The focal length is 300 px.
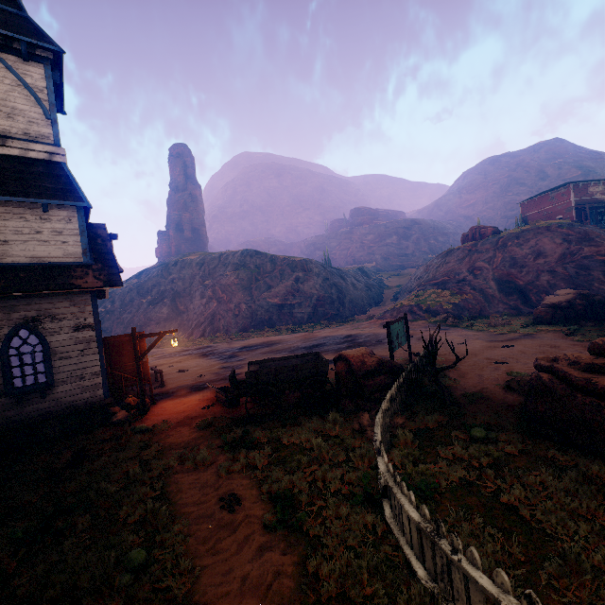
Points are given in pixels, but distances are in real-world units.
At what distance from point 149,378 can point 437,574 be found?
12.2 meters

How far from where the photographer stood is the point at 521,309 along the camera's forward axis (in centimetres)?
2592

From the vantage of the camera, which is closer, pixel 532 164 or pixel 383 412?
pixel 383 412

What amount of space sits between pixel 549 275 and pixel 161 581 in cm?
3361

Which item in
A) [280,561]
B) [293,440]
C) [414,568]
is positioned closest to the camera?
[414,568]

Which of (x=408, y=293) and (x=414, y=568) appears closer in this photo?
(x=414, y=568)

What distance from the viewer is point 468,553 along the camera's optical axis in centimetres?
307

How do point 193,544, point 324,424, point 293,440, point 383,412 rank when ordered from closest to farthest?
point 193,544
point 383,412
point 293,440
point 324,424

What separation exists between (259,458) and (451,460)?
4161mm

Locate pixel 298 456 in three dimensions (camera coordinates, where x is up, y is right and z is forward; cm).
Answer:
(-355, -10, 699)

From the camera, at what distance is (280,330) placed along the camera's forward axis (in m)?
35.6

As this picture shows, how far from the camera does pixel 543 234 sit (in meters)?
29.6

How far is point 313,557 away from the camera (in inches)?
163

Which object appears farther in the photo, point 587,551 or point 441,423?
point 441,423

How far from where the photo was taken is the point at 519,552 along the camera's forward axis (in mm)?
4082

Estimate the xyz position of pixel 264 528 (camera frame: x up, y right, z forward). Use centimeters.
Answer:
(-377, -64, 504)

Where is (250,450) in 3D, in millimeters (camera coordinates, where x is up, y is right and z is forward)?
(-3796, -1322, 7762)

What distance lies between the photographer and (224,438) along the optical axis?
8.05 meters

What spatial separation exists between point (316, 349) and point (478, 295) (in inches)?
698

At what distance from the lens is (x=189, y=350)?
95.7ft

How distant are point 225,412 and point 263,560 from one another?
6803mm

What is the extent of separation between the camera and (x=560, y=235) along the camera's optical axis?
93.3 ft

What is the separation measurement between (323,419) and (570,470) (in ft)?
18.5
